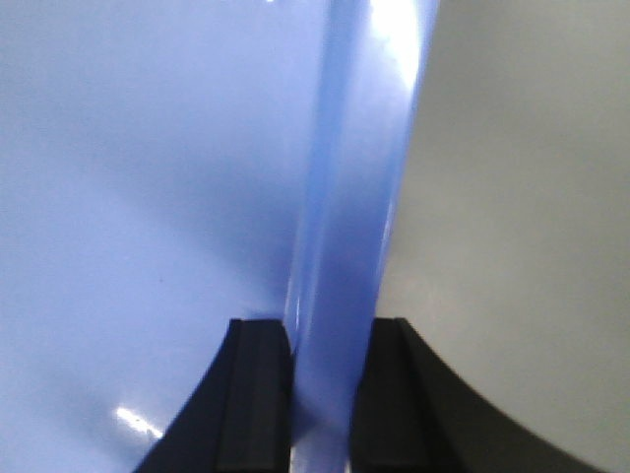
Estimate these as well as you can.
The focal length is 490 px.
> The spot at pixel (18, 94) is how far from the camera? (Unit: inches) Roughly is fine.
approx. 5 in
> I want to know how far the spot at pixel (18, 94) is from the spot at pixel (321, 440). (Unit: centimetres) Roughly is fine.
approx. 12 cm
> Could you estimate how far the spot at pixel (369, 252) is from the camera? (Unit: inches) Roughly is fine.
approx. 4 in
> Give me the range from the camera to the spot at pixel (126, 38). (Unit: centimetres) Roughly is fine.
approx. 13 cm
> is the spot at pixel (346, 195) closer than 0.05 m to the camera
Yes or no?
no
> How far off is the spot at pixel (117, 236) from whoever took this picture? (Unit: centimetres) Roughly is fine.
approx. 15 cm
